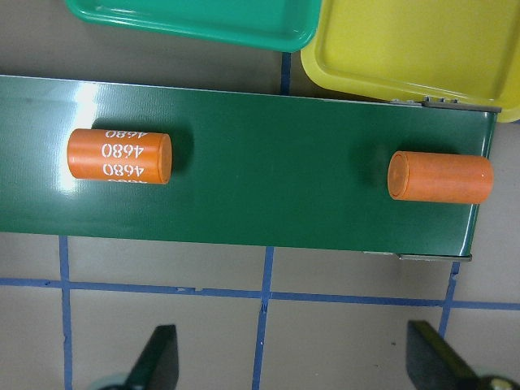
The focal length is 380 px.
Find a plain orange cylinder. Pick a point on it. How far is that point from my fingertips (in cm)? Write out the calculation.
Where the fingertips would meet: pixel (289, 331), depth ≈ 16.0 cm
Plain orange cylinder: pixel (421, 176), depth ≈ 34.0 cm
Forward = object depth - fingertip depth = 34.0 - 16.0 = 18.0 cm
Right of the fingertips ≈ 13.2 cm
Down from the fingertips ≈ -7.4 cm
Straight-line distance = sqrt(forward^2 + right^2 + down^2) = sqrt(18.0^2 + 13.2^2 + (-7.4)^2) = 23.5 cm
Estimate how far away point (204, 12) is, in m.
0.389
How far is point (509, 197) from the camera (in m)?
0.457
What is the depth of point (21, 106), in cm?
34.6
